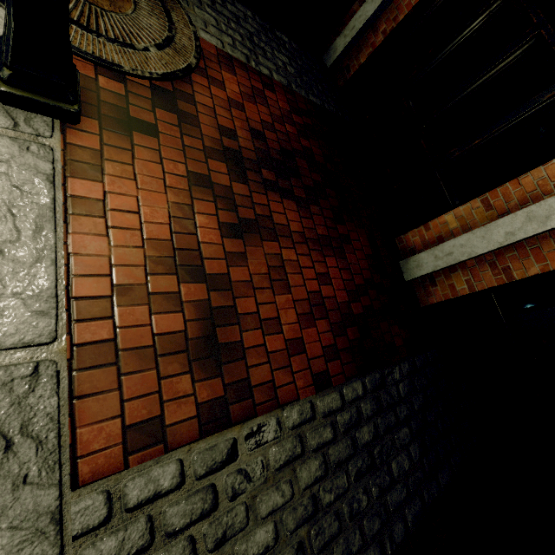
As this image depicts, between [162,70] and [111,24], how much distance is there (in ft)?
1.52

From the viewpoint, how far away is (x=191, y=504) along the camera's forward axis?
57.6 inches

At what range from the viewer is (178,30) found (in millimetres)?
2758

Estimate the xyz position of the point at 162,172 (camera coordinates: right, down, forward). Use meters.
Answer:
(-0.87, -0.80, 2.11)

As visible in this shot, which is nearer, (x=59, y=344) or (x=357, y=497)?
(x=59, y=344)

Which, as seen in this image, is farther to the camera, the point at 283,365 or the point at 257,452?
the point at 283,365

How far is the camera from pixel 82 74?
79.0 inches

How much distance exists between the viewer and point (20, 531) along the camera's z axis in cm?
110

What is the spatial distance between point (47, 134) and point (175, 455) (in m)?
2.02

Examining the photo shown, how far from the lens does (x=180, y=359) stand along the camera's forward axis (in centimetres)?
171

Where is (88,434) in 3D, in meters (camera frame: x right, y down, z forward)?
(-0.91, 0.76, 1.33)

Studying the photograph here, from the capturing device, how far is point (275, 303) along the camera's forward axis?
7.60ft

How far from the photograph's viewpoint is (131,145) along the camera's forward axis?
2037mm

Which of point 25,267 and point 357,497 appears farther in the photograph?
point 357,497

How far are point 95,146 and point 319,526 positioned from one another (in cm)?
294

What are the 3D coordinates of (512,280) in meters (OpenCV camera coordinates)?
(2.64, 0.03, 3.11)

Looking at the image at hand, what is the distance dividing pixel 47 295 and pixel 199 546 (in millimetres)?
1503

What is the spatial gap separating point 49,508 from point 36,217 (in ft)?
4.53

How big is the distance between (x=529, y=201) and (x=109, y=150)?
4024 mm

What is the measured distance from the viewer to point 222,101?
2.84m

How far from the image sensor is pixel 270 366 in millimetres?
2084

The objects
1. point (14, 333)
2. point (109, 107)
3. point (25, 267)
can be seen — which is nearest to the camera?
point (14, 333)

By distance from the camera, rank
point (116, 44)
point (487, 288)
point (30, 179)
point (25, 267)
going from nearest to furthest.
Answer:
point (25, 267)
point (30, 179)
point (116, 44)
point (487, 288)
